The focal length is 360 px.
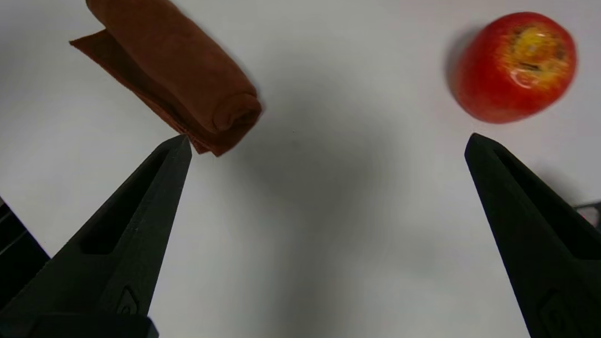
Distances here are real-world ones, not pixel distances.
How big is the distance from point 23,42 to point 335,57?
0.948 feet

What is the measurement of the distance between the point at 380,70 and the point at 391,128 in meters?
0.056

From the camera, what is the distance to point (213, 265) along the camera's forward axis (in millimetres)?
274

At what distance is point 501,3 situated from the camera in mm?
338

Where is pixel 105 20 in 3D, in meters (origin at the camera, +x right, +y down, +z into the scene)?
(-0.153, -0.116, 0.275)

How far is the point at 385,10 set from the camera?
33.5 cm

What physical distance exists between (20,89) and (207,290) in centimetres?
24.4

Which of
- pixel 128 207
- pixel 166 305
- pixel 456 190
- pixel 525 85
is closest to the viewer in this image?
pixel 128 207

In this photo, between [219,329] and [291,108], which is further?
[291,108]

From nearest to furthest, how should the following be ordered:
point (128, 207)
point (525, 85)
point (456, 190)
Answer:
point (128, 207) → point (525, 85) → point (456, 190)

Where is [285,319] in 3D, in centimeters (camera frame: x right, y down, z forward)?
(-1.1, 11.0, 26.4)

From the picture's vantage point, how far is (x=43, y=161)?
0.294 metres

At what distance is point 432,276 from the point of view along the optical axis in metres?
0.273

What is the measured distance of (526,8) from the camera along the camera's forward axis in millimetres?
337

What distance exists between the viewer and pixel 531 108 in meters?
0.254

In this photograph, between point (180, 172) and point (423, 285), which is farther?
point (423, 285)

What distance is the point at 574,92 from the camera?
313 millimetres

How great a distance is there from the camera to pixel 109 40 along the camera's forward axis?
0.299 metres

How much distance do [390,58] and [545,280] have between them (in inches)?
10.78

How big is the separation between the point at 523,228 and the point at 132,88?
11.19 inches

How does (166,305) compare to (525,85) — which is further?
(166,305)

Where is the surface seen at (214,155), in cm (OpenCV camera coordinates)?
(-7.1, -1.1, 29.6)

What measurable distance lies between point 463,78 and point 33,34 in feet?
1.256
